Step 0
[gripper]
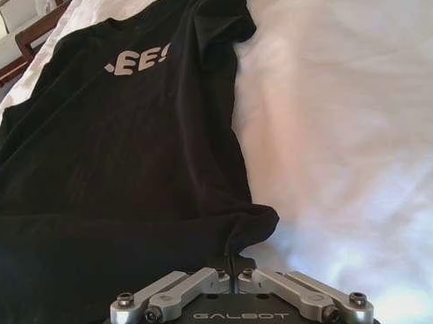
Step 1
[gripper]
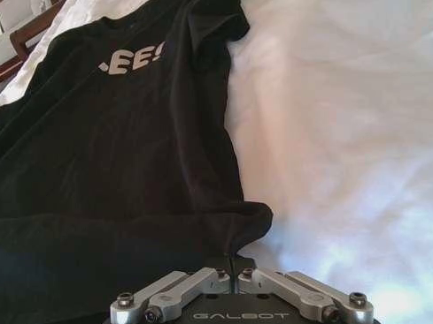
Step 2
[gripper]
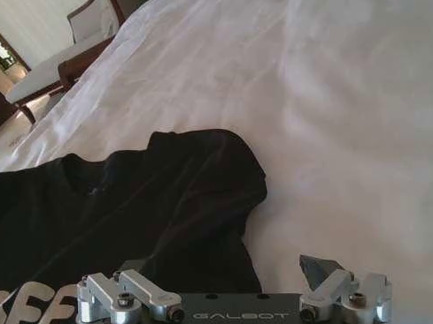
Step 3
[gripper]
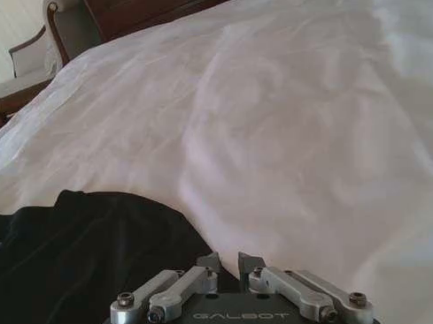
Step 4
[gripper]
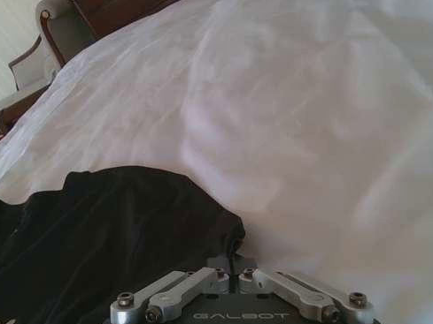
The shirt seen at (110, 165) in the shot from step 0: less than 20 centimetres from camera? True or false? False.
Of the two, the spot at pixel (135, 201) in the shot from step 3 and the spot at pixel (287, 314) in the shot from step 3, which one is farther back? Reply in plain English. The spot at pixel (135, 201) in the shot from step 3 lies farther out.
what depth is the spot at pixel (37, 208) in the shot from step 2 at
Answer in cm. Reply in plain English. It's about 42.6 centimetres away.
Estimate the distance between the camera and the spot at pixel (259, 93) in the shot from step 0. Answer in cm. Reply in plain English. 36.0 centimetres from the camera.
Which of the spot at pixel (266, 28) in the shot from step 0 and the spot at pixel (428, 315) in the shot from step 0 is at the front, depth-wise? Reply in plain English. I'd say the spot at pixel (428, 315) in the shot from step 0.
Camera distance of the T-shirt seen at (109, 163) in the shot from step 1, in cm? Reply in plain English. Somewhere near 38.0 centimetres.
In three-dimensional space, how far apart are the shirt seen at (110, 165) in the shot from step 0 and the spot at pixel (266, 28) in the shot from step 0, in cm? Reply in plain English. I get 24.7 centimetres.
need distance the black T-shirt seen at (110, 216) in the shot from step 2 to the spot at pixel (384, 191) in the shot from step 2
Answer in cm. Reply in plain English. Best guess: 25.4 centimetres.
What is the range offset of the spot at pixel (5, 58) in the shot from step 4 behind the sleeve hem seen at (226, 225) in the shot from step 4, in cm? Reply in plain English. About 324.2 centimetres.
